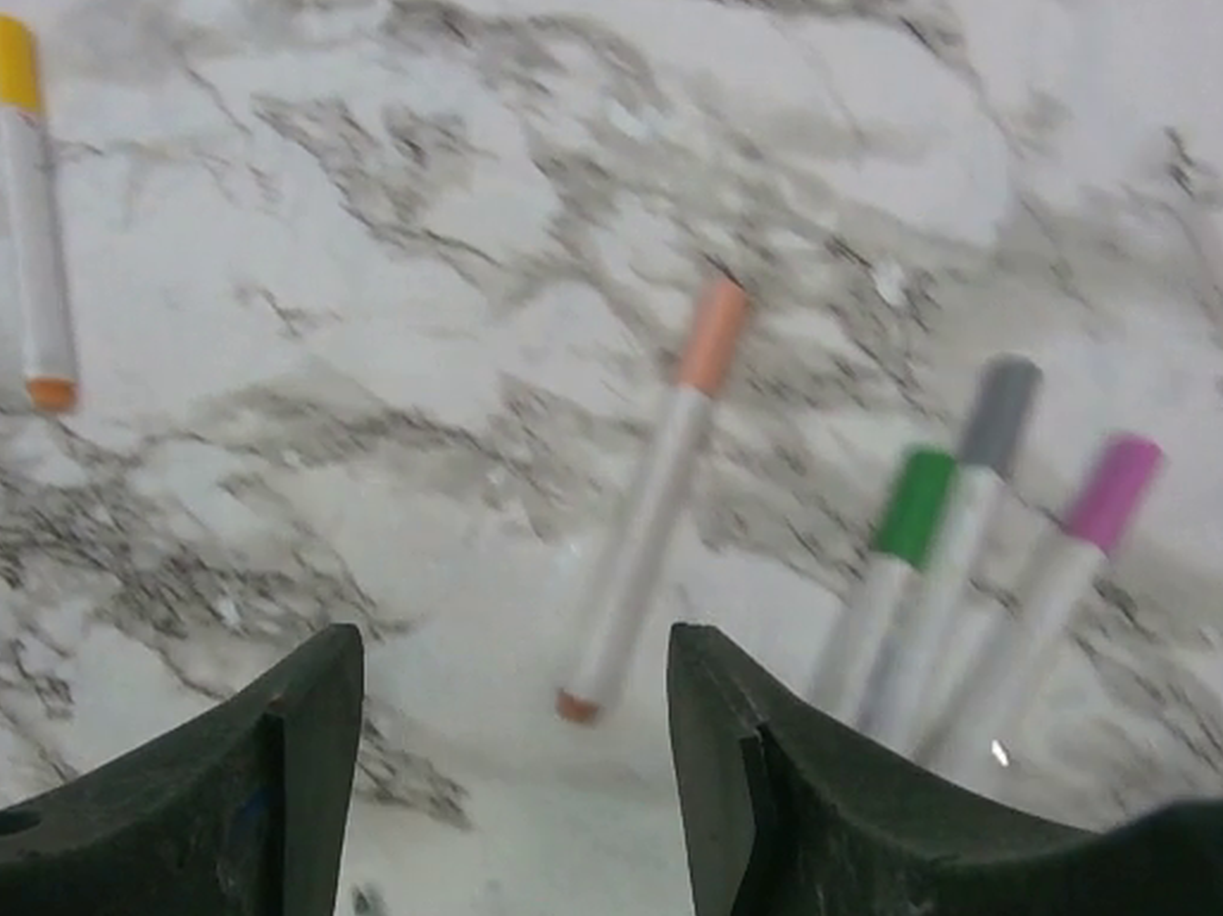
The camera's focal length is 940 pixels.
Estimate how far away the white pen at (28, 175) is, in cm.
29.5
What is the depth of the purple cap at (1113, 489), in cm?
24.3
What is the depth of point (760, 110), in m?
0.26
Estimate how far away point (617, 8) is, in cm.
26.8
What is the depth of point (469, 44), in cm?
27.3
